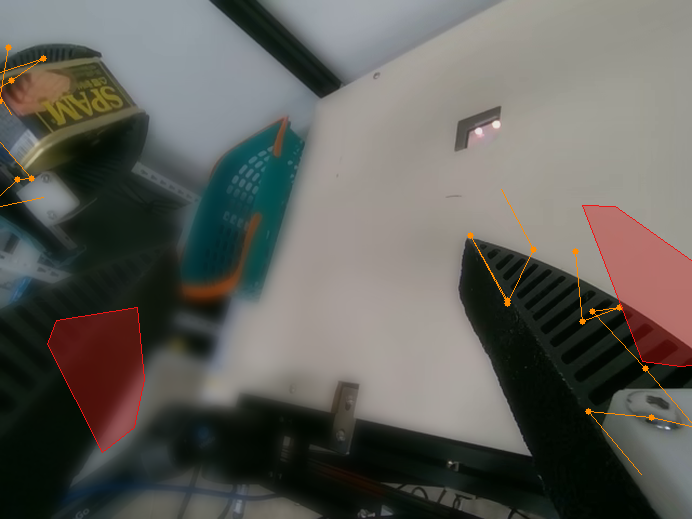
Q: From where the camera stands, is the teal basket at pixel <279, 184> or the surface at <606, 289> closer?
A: The surface at <606, 289>.
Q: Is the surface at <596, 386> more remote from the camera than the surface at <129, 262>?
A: Nope.
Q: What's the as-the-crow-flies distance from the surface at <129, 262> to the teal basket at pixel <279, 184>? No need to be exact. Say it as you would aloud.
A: Seventy-three centimetres.
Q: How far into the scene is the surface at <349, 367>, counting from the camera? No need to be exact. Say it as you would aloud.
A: Fifty-four centimetres.
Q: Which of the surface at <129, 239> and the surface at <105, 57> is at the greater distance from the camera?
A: The surface at <129, 239>.
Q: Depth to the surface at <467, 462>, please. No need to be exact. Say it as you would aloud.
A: Forty centimetres.
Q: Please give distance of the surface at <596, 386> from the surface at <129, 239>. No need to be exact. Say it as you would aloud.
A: One hundred thirty-eight centimetres.
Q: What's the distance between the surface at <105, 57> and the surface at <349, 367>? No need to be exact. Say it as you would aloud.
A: Ninety-five centimetres.
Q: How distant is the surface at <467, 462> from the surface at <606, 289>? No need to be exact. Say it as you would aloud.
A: Twenty centimetres.
